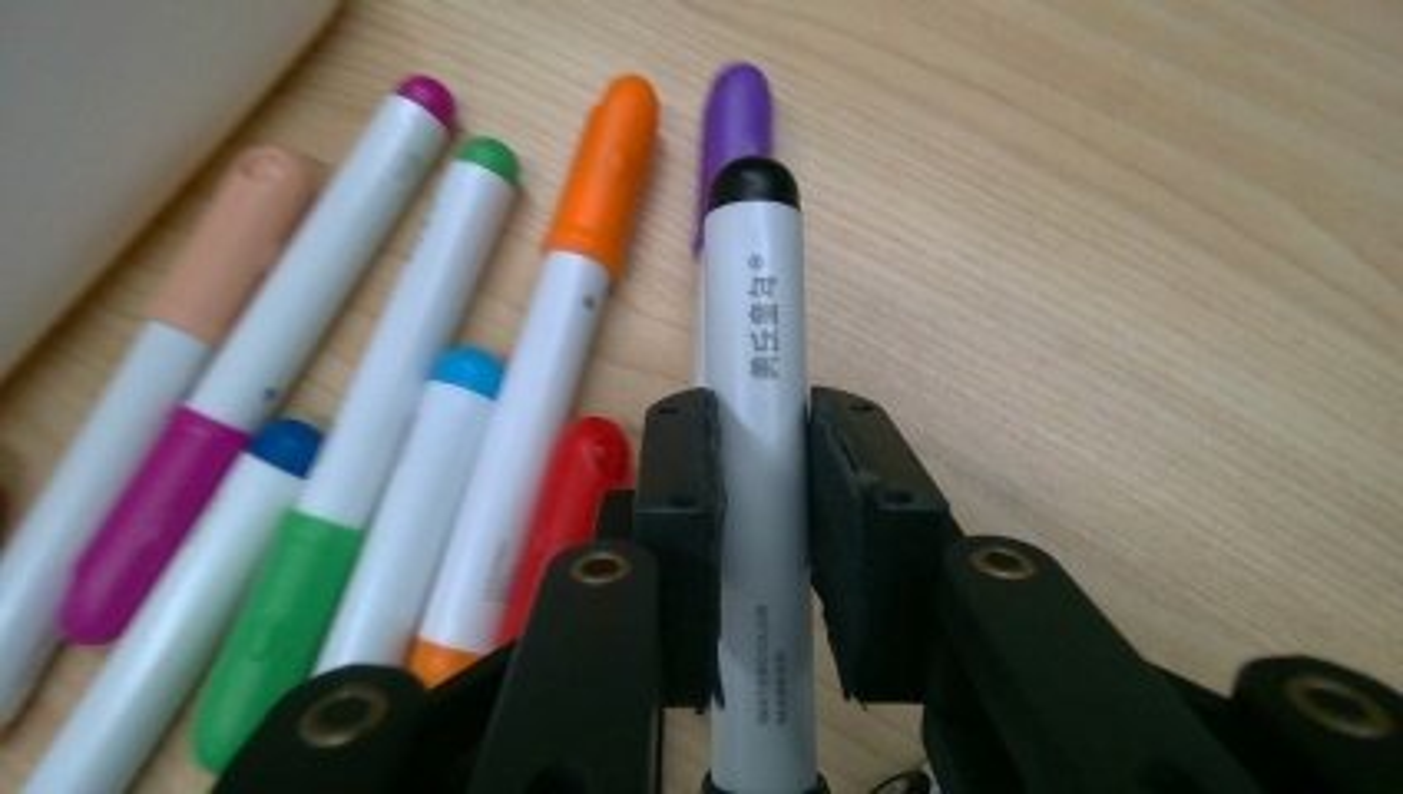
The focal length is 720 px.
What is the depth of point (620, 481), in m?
0.139
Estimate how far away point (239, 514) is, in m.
0.137
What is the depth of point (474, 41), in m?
0.180
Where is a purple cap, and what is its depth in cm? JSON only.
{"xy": [739, 127], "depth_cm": 15.1}
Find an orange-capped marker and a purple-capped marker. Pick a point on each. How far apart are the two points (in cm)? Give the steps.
Orange-capped marker: at (587, 239), depth ≈ 14.8 cm
Purple-capped marker: at (246, 382), depth ≈ 14.5 cm
Gap in the image plane ≈ 7.5 cm
Depth gap = 14.8 − 14.5 = 0.3 cm
Straight-line distance = √(gap in the image plane² + depth gap²) = √(7.5² + 0.3²) = 7.5 cm
